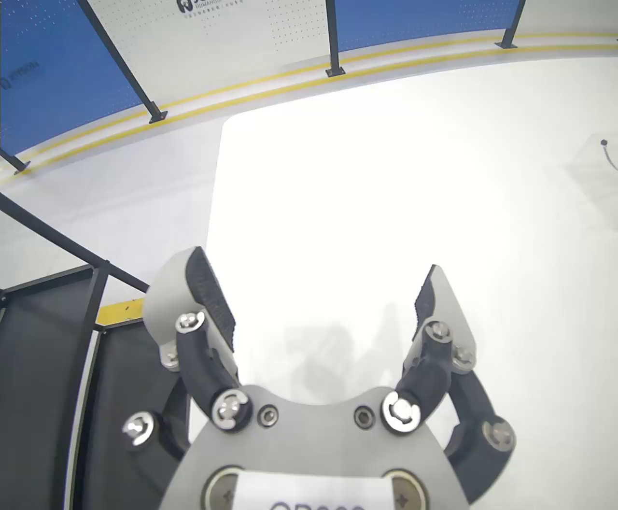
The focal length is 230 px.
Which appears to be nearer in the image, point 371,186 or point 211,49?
point 371,186

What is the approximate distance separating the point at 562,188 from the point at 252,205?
0.339 m

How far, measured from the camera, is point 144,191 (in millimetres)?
1287

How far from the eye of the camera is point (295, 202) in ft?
0.859

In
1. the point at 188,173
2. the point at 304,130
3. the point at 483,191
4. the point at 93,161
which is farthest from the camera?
the point at 93,161

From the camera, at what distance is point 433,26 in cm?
156.0

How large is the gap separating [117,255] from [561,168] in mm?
1497

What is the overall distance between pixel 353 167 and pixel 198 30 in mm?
1750

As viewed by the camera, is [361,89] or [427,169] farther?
[361,89]

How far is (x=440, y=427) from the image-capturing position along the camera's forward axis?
0.469ft

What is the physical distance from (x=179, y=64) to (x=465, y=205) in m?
1.950

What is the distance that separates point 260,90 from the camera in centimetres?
161.4

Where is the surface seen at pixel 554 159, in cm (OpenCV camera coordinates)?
(28.2, -11.2, 24.8)

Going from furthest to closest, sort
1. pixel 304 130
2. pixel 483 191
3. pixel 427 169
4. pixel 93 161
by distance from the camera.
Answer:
pixel 93 161, pixel 304 130, pixel 427 169, pixel 483 191

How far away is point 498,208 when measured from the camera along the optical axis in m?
0.224

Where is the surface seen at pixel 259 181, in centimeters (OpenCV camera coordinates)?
(-6.8, -9.2, 28.8)

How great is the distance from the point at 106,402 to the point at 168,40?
1863 millimetres

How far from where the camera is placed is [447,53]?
1663mm

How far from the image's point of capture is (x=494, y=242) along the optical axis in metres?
0.206

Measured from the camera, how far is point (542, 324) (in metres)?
0.164

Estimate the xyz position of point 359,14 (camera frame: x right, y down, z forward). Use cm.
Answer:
(29.6, -159.3, 142.2)

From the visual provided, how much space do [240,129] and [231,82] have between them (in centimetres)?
164.1
